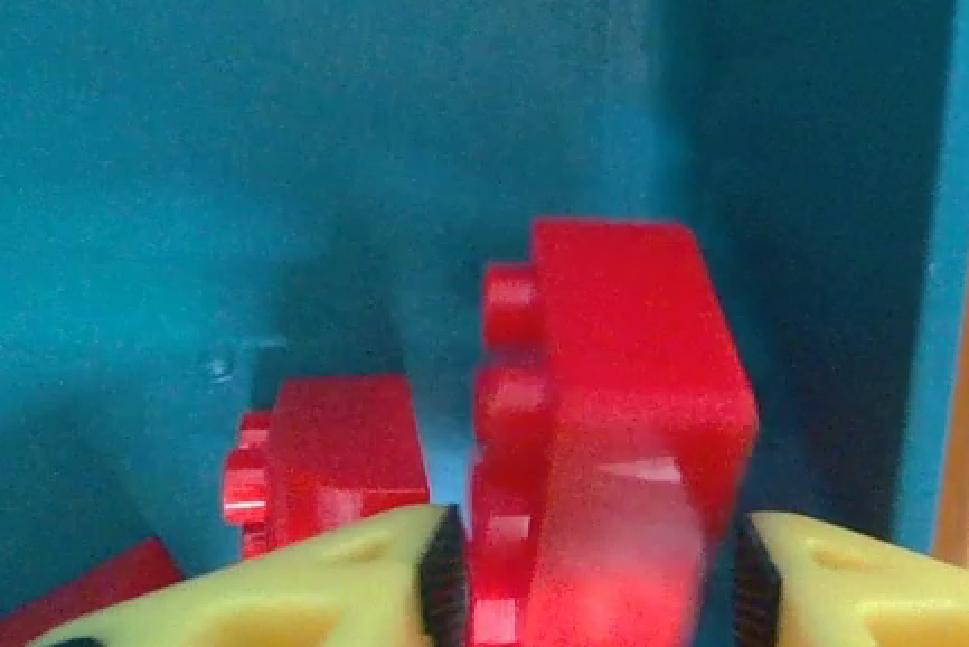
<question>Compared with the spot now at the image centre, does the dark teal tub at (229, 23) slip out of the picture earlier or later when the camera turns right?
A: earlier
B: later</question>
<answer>A</answer>
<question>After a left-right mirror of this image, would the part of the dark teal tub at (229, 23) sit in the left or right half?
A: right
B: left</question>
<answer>A</answer>
